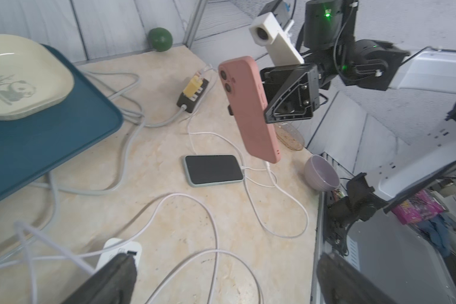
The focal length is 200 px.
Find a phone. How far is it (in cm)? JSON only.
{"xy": [238, 72], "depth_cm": 24.7}
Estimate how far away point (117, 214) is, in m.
0.31
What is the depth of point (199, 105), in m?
0.58
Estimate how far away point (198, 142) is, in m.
0.50
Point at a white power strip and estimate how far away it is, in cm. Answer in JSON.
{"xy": [131, 247], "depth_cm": 27.3}
